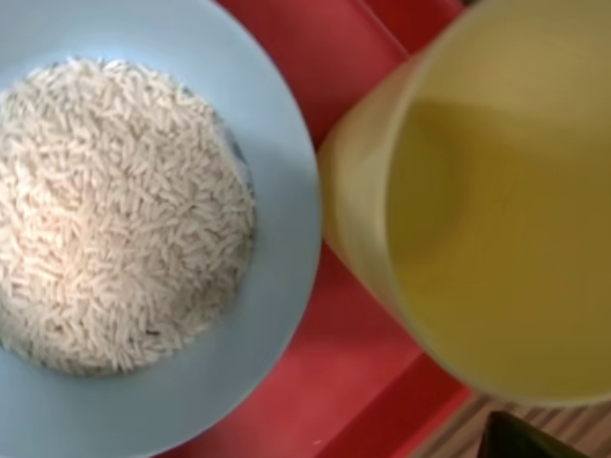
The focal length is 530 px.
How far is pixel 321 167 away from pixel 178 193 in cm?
4.1

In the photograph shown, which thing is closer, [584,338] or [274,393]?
[584,338]

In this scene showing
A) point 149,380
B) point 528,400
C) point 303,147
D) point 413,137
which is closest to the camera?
point 528,400

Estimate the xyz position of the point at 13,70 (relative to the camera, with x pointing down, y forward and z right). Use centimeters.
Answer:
(-4.3, 13.5, -7.9)

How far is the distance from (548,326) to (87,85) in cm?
13.0

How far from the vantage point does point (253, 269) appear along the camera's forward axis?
15.7cm

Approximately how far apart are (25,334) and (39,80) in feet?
0.24

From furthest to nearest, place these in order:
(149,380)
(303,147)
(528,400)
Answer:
(149,380), (303,147), (528,400)

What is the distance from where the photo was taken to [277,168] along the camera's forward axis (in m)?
0.14

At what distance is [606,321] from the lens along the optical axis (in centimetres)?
11.8

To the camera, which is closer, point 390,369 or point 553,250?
point 553,250

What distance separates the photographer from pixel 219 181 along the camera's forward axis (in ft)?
0.50

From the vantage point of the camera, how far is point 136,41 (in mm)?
137

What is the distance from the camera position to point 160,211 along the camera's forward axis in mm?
148

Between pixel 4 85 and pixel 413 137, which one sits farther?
pixel 413 137

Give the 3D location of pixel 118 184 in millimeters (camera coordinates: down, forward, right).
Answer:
(-13, 144, -53)

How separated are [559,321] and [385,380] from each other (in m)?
0.08

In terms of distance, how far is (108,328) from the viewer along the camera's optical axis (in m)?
0.15

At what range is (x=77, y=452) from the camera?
12.5cm

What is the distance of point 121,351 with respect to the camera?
0.15 m

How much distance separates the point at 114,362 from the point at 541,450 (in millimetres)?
116

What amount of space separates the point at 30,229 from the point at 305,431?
11.3cm

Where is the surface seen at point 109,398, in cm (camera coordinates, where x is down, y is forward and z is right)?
(4.9, 14.5, -5.7)
